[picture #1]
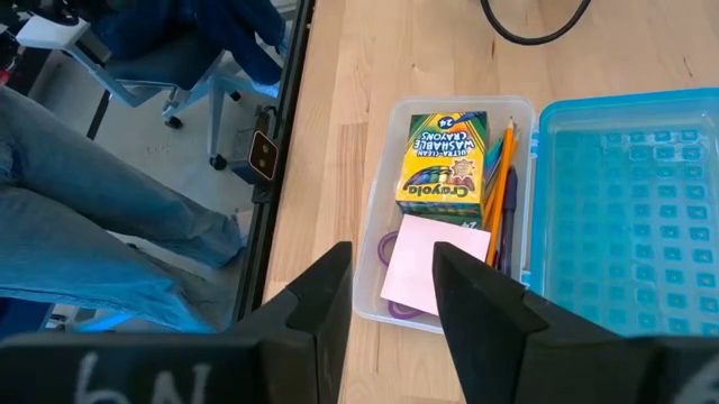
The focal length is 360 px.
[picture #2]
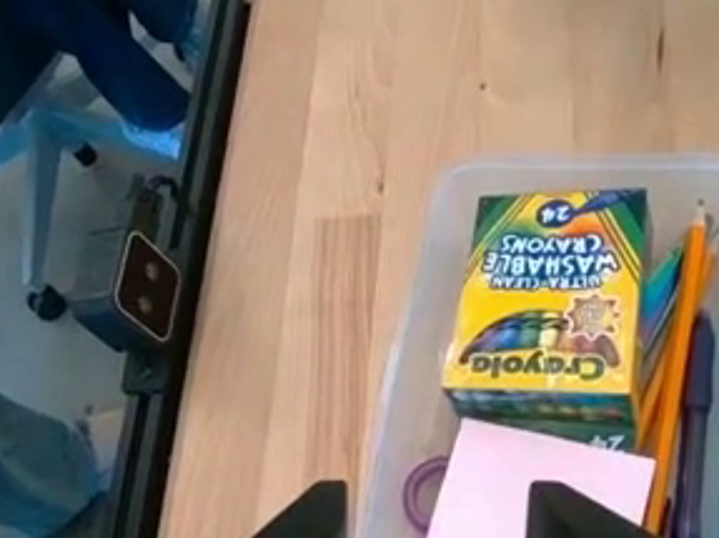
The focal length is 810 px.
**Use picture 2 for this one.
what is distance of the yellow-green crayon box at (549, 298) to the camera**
319 millimetres.

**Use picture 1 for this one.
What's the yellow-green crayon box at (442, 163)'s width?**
71 millimetres.

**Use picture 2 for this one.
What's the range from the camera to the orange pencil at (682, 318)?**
322 millimetres.

